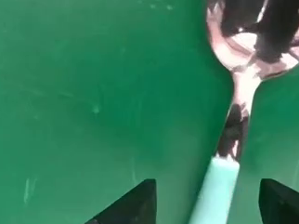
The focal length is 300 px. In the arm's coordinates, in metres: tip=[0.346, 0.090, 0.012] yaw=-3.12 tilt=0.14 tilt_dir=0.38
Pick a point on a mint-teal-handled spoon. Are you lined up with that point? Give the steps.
Mint-teal-handled spoon: at (240, 117)
Spot straight below the gripper: (217, 186)
Gap right in the image ≈ 0.008 m
Gap up in the image ≈ 0.026 m
Image right, in the arm's axes = (cos(yaw), sin(yaw)) = (cos(-3.12), sin(-3.12)) = (-1.000, -0.022)
Image up, in the arm's axes = (-sin(yaw), cos(yaw)) = (0.022, -1.000)
Move = gap right × image right + gap up × image up = 0.008 × (-1.000, -0.022) + 0.026 × (0.022, -1.000) = (-0.007, -0.026) m
Target = tip + move = (0.346, 0.090) + (-0.007, -0.026) = (0.339, 0.064) m
Length of the move = √((-0.007)² + (-0.026)²) = 0.027 m
Lined up (within 0.02 m)? 0.027 ≥ 0.02, so no
